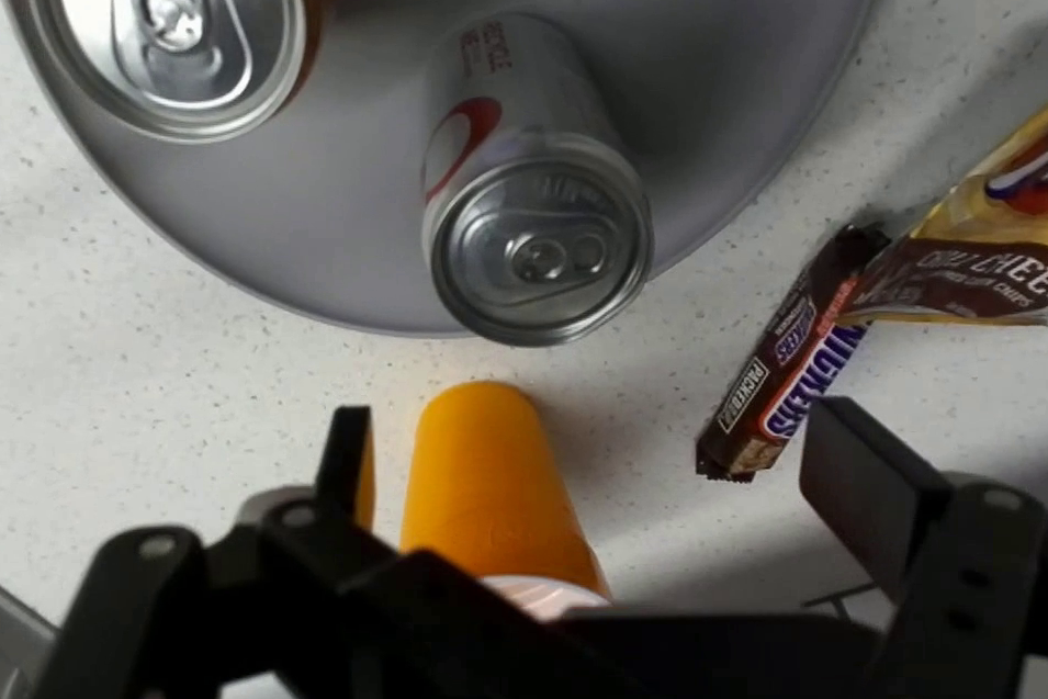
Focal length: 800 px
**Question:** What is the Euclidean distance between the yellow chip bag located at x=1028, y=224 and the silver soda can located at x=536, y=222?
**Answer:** Straight line: 20.1 cm.

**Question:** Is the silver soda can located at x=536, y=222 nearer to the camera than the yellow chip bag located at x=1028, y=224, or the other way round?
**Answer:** It looks like the silver soda can is nearer.

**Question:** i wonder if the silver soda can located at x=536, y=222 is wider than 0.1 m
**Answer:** no

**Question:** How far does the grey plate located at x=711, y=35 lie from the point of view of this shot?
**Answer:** The camera is 26.6 cm from the grey plate located at x=711, y=35.

